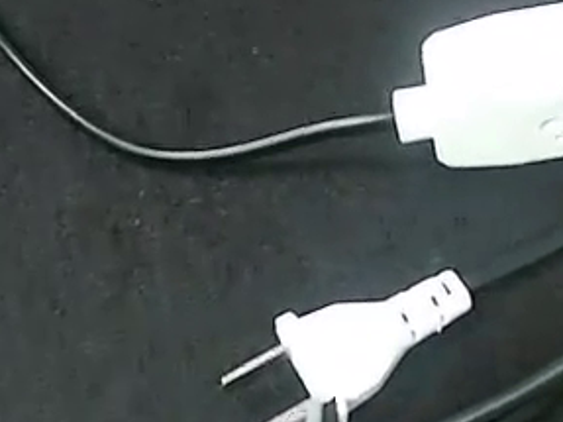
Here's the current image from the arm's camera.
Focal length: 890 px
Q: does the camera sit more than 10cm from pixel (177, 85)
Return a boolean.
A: true
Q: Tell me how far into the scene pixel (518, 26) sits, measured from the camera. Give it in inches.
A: 6.9in
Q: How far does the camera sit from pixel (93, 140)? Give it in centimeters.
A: 21.2cm
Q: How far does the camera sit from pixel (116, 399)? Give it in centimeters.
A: 18.6cm
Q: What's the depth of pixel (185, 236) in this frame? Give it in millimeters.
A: 199mm
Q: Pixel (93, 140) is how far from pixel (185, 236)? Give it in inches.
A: 1.3in
